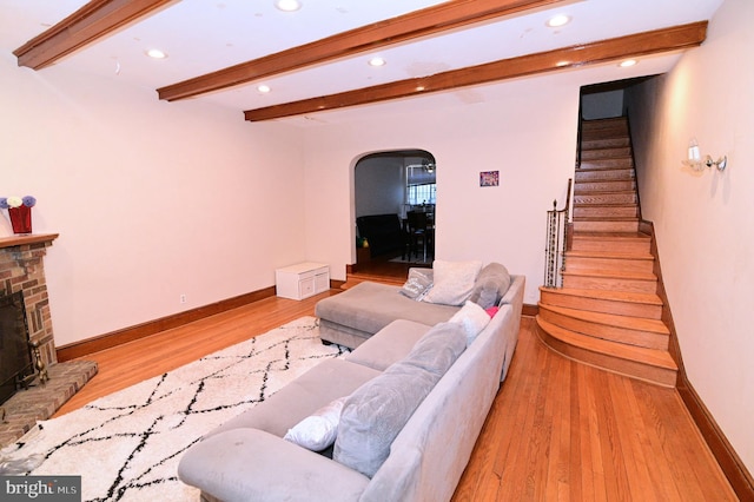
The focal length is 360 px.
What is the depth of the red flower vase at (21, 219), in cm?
302.9
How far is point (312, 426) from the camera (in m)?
1.486
